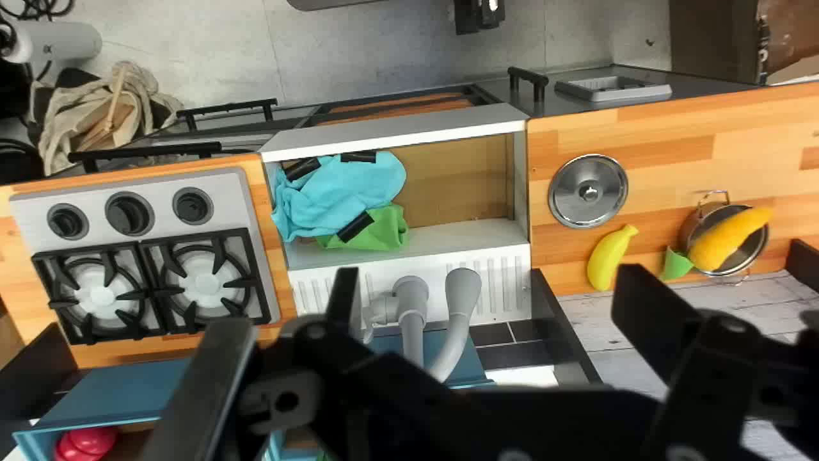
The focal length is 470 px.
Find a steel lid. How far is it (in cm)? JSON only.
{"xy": [590, 181], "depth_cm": 58.7}
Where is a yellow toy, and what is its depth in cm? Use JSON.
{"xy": [610, 250], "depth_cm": 61.6}
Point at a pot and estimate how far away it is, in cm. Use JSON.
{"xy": [712, 212], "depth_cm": 60.2}
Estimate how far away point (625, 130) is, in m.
0.571
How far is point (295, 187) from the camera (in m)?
0.659
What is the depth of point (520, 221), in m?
0.657
